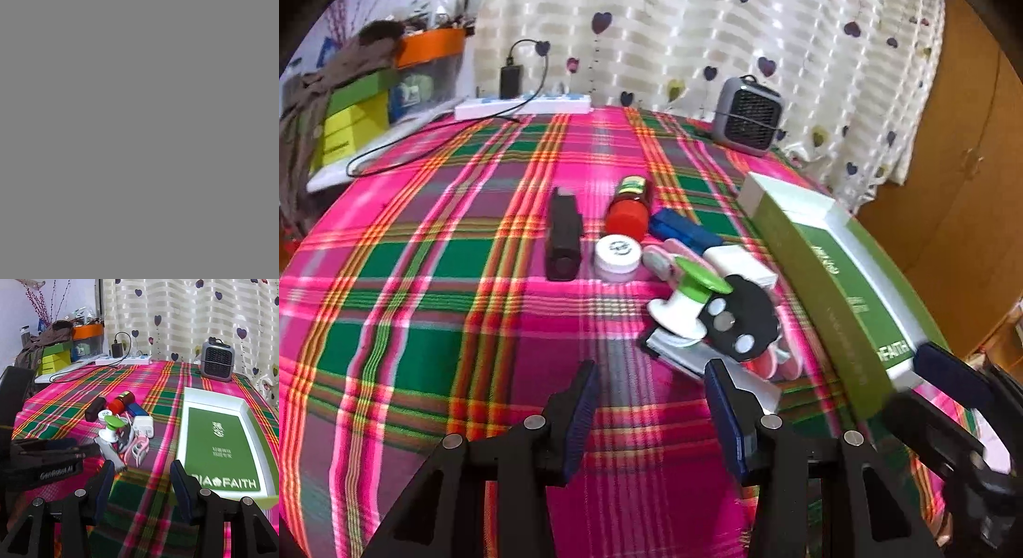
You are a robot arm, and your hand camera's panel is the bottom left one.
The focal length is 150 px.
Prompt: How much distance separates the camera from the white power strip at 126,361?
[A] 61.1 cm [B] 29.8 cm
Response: [A]

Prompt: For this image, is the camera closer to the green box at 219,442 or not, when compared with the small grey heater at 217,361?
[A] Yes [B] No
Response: [A]

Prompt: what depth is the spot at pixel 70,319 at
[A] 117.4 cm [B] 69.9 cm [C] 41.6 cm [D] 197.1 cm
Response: [B]

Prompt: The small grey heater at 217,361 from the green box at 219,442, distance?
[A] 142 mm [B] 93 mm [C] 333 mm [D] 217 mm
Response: [C]

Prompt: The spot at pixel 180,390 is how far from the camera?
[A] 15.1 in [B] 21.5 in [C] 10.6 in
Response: [A]

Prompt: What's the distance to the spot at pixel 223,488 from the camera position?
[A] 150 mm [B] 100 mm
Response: [A]

